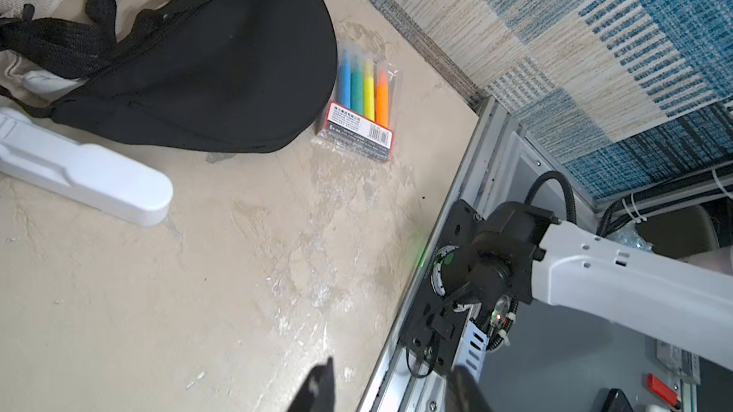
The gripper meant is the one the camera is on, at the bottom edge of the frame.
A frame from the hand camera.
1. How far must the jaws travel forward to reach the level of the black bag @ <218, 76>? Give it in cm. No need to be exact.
~31 centimetres
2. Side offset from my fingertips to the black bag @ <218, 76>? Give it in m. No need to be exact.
0.17 metres left
